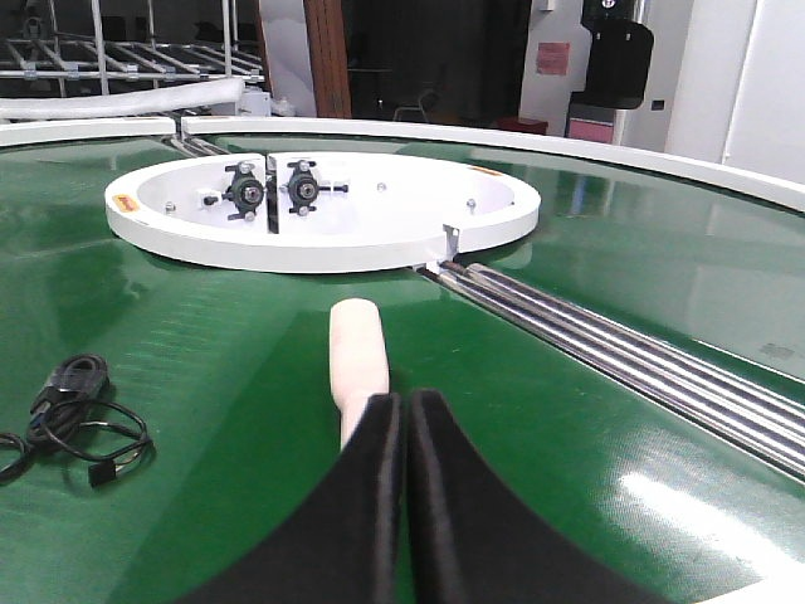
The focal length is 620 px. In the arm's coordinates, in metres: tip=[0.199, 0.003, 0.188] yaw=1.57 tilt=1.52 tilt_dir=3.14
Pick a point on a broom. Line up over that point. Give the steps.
Broom: pixel (359, 359)
Where the gripper would land: below the picture
Offset right in the picture ≈ -0.018 m
Offset up in the picture ≈ 0.253 m
Picture right, in the arm's axes = (cos(yaw), sin(yaw)) = (cos(1.57), sin(1.57)) = (0.001, 1.000)
Picture up, in the arm's axes = (-sin(yaw), cos(yaw)) = (-1.000, 0.001)
Move = offset right × picture right + offset up × picture up = -0.018 × (0.001, 1.000) + 0.253 × (-1.000, 0.001) = (-0.253, -0.018) m
Target = tip + move = (0.199, 0.003) + (-0.253, -0.018) = (-0.054, -0.015) m
Distance to move = √((-0.253)² + (-0.018)²) = 0.254 m
Lined up before the move (within 0.02 m)? 0.254 ≥ 0.02, so no
